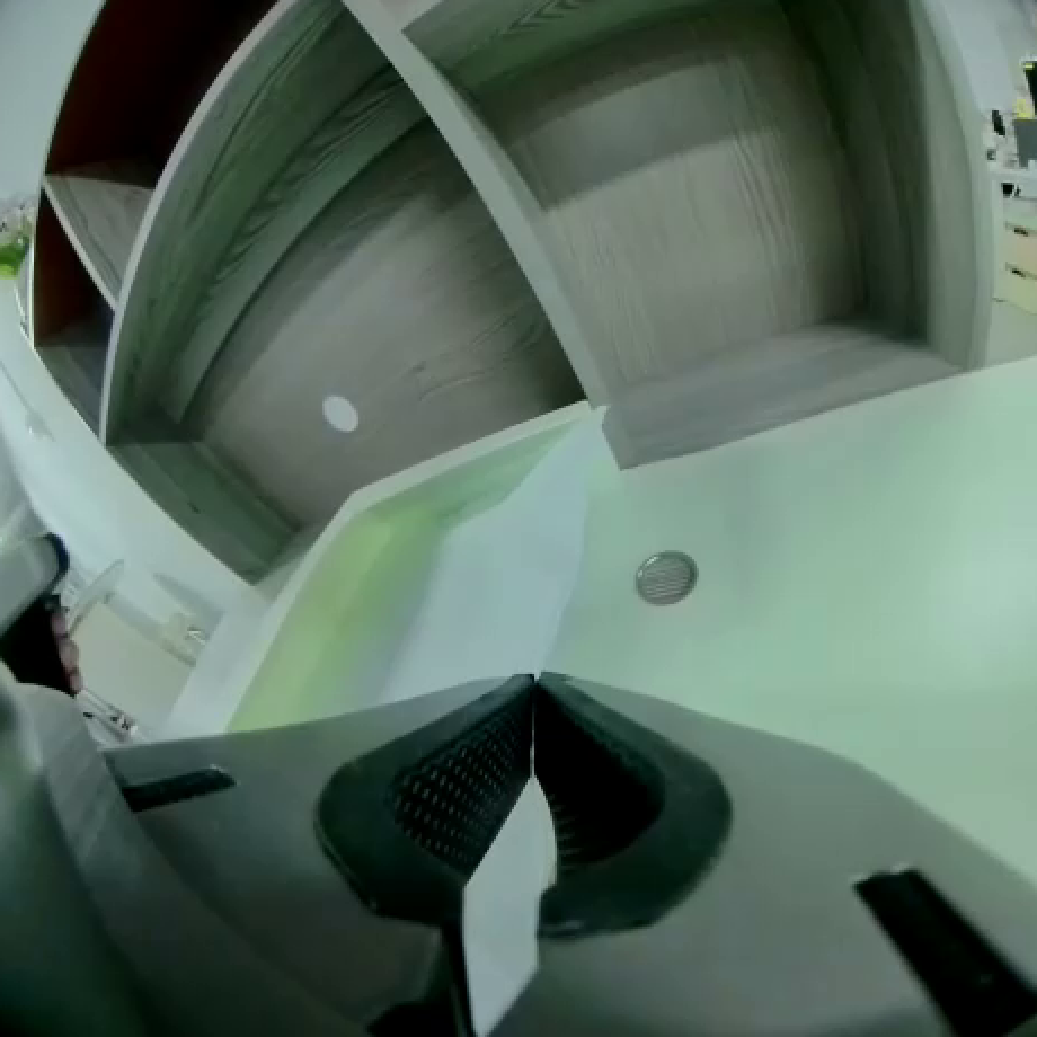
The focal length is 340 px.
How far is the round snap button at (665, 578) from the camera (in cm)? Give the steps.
Physical span ≈ 2.7 cm
Endpoints: (636, 578), (695, 578)
Apparent span = 695 - 636 = 59 px
Depth = focal length × physical span / apparent span = 340 × 2.7 / 59 = 15.6 cm
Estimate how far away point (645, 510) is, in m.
0.182
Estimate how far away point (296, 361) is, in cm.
32.2
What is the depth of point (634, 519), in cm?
18.2
